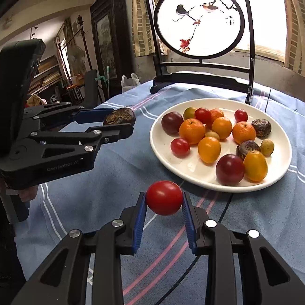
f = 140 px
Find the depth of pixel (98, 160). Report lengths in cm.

Approx. 26.9 cm

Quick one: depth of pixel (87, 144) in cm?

Approx. 11.4 cm

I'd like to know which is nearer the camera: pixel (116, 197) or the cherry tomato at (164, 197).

The cherry tomato at (164, 197)

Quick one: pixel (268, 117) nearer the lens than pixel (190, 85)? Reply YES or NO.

YES

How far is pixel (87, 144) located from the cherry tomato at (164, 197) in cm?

Approx. 7.6 cm

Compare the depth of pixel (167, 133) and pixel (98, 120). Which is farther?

Pixel (167, 133)

